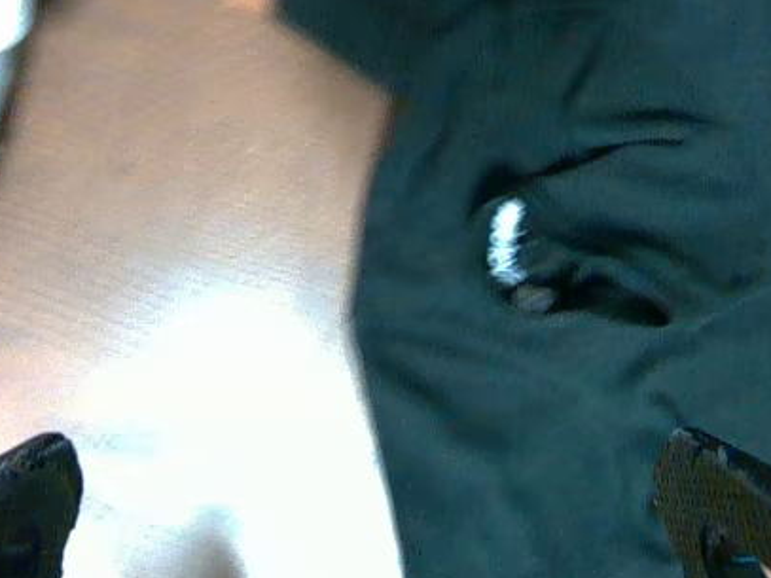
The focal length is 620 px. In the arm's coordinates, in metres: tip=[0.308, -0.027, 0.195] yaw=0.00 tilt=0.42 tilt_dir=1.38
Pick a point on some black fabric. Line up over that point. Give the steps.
Black fabric: at (720, 137)
Going straight down, the gripper lands at: (333, 294)
Offset right in the image ≈ 0.192 m
Offset up in the image ≈ 0.079 m
Image right, in the arm's axes = (cos(yaw), sin(yaw)) = (cos(0.00), sin(0.00)) = (1.000, 0.000)
Image up, in the arm's axes = (-sin(yaw), cos(yaw)) = (0.000, 1.000)
Move = offset right × image right + offset up × image up = 0.192 × (1.000, 0.000) + 0.079 × (0.000, 1.000) = (0.192, 0.079) m
New position = tip + move = (0.308, -0.027) + (0.192, 0.079) = (0.500, 0.052) m
Length of the move = √(0.192² + 0.079²) = 0.208 m
Lined up before moving (within 0.02 m)? 0.208 ≥ 0.02, so no
